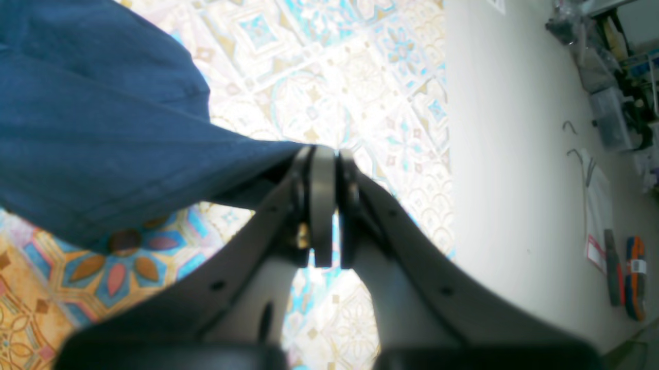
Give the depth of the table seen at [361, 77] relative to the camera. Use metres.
It's 0.317 m away.
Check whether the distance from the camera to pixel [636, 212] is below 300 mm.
no
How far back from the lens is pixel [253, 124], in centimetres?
Looks like 23.9 cm.
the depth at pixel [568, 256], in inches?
It's roughly 20.2 in from the lens.
